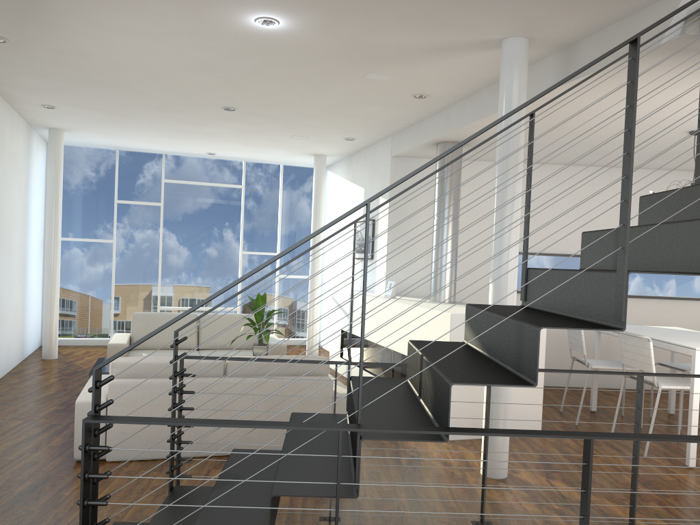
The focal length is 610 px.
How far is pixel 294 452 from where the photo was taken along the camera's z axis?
206 cm

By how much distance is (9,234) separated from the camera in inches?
215

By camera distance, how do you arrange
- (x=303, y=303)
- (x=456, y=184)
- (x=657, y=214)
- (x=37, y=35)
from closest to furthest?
(x=657, y=214) < (x=37, y=35) < (x=456, y=184) < (x=303, y=303)

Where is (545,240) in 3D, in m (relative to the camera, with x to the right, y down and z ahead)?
(1.94, -0.38, 6.00)

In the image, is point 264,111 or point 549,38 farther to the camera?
point 264,111

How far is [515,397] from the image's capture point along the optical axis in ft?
13.7

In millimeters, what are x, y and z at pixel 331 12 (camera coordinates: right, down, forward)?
(-91, -1336, 3047)

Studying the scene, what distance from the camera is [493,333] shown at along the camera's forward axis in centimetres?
216

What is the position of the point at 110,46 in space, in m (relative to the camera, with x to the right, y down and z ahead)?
(-1.46, -1.41, 3.70)

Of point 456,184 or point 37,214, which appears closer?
point 456,184

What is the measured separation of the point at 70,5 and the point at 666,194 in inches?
117

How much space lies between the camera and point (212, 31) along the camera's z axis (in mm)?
3375

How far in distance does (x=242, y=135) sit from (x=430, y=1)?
145 inches

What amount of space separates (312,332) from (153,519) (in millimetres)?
4972

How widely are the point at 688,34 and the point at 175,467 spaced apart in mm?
2879

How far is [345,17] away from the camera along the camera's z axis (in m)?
3.10

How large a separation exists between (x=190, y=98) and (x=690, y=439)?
4308 millimetres

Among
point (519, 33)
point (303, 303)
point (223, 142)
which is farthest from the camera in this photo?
point (303, 303)

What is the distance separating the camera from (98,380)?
5.55 ft

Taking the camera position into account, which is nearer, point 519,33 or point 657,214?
point 657,214

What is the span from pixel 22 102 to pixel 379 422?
15.9ft

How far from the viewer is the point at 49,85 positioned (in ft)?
15.2

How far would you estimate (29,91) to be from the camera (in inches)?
191
